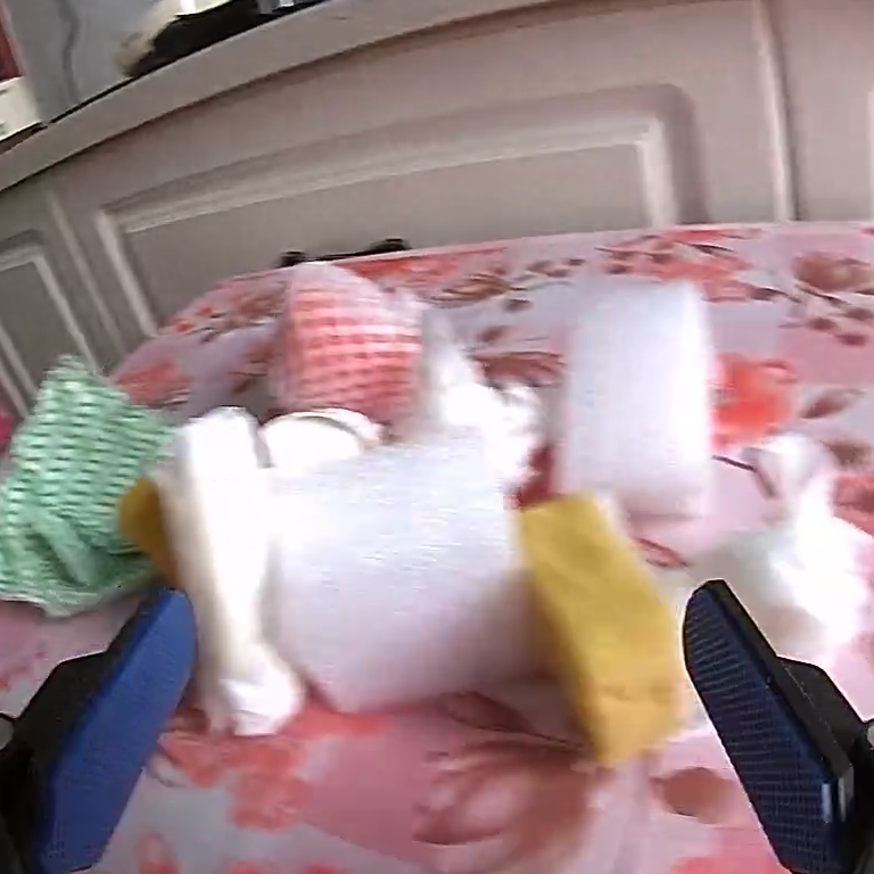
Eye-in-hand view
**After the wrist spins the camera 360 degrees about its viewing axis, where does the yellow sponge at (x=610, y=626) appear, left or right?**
right

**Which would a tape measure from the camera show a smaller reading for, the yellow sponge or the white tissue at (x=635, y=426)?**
the yellow sponge

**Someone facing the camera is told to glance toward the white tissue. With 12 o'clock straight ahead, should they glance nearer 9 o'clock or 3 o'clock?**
9 o'clock

